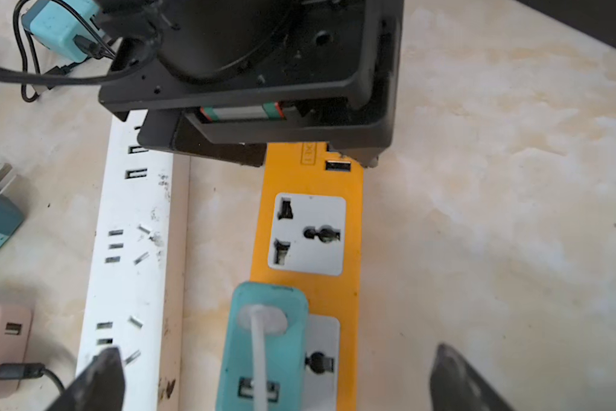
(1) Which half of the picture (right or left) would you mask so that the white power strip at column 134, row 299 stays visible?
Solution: Right.
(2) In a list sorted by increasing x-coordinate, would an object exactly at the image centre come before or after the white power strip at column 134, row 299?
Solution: After.
